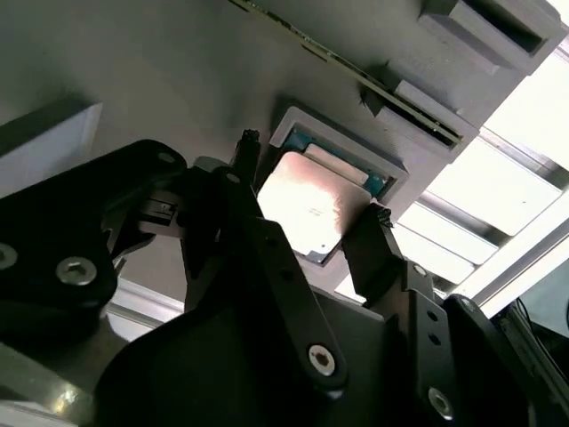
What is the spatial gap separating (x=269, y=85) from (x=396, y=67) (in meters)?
0.049

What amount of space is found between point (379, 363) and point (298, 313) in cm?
2.3

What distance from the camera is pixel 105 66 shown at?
0.138 m

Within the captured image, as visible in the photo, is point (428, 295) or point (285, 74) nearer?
point (428, 295)

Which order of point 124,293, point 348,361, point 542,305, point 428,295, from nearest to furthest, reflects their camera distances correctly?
1. point 348,361
2. point 428,295
3. point 124,293
4. point 542,305

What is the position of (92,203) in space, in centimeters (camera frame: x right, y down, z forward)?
(-4.2, -0.2, 7.8)

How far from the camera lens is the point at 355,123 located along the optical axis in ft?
0.480

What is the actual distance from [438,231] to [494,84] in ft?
0.251

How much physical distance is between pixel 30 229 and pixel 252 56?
0.327 ft

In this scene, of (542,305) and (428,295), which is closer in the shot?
(428,295)

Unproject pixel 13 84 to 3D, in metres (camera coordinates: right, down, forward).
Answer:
(-0.110, -0.052, 0.143)

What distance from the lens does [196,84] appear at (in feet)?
0.460

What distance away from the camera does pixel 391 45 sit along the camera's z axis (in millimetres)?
130

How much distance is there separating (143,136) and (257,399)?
0.127 meters

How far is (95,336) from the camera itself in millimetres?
62

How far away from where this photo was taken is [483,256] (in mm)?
191

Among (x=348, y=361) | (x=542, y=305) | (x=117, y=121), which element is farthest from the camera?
(x=542, y=305)

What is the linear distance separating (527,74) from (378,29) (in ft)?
0.170

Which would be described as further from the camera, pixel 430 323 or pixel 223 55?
pixel 223 55

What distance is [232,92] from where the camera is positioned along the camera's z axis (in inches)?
5.58

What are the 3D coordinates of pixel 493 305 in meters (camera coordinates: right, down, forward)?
(0.126, 0.056, 0.209)

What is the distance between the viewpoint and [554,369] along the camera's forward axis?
92.3 cm

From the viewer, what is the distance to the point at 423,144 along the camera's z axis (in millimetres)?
127
